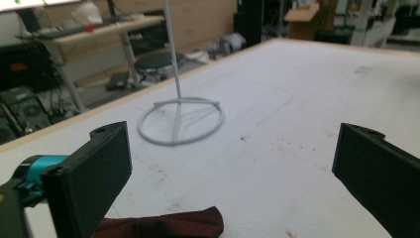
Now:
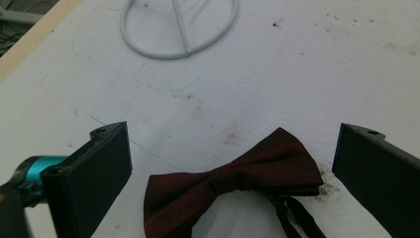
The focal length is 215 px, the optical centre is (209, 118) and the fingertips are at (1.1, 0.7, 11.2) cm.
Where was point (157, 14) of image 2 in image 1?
[167, 117]
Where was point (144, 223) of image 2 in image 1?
out of view
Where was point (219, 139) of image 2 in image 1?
[165, 205]
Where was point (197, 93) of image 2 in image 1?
[166, 170]
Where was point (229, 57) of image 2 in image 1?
[201, 151]
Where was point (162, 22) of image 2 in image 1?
[168, 122]
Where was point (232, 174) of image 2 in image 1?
[154, 221]
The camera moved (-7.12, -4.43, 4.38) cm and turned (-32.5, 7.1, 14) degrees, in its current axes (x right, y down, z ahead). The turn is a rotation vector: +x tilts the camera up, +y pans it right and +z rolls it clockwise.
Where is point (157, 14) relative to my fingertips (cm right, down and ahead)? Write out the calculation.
Same point in image 1: (167, 117)
Lens distortion: small
With the camera's turn undone = (167, 117) rotated by (32.5, -7.1, -14) degrees = (112, -4)
Disparity in x = 112 - 157 = -45 px
Pixels from centre = 112 - 209 = -97 px
Depth = (focal length * move right - pixels from centre * move ahead) / disparity = (215 * (-7.12) - (-97) * 4.38) / (-45) = (-1530.8 - (-424.86)) / (-45) = -1105.94 / (-45) = 24.6 cm
Right of the camera = (x - centre x) * depth / focal length = (157 - 209) * 24.6 / 215 = -5.9 cm
Down from the camera = (y - centre y) * depth / focal length = (14 - 118) * 24.6 / 215 = -11.9 cm
From the fingertips = (right, down, depth) - fingertips = (-5.9, -11.9, 24.6) - (1.1, 0.7, 11.2) = (-7.0, -12.6, 13.4) cm
If I closed now, would that point be between the fingertips? no
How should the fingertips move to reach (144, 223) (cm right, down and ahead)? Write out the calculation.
Same point in image 1: out of view, so can't triangulate
Depth by eye ~ 14.2 cm
Right of the camera = (x - centre x) * depth / focal length = (144 - 209) * 14.2 / 215 = -4.3 cm
Down from the camera = (y - centre y) * depth / focal length = (223 - 118) * 14.2 / 215 = 6.9 cm
From the fingertips = (right, down, depth) - fingertips = (-4.3, 6.9, 14.2) - (1.1, 0.7, 11.2) = (-5.4, 6.2, 3.0) cm
If I closed now, would that point be between the fingertips? no
